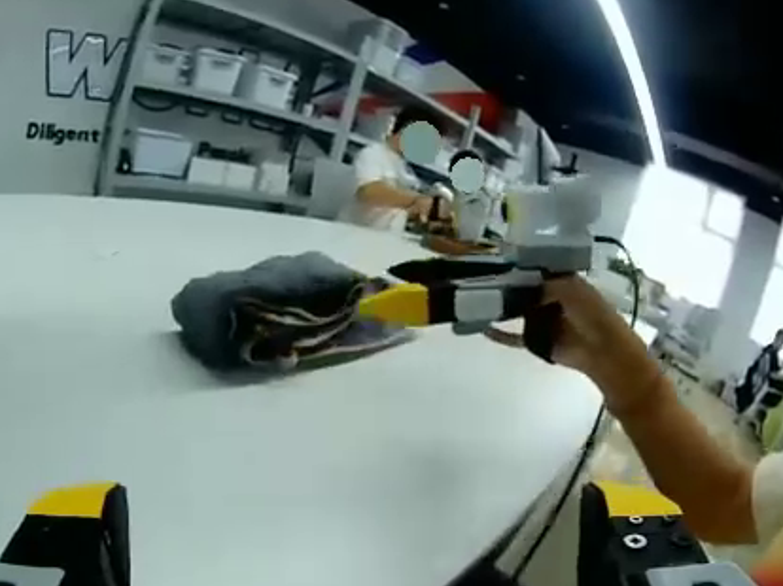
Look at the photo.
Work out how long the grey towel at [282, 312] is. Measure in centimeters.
18.1 cm
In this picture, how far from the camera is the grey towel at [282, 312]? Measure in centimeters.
34.3 cm
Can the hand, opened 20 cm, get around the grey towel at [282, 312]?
yes
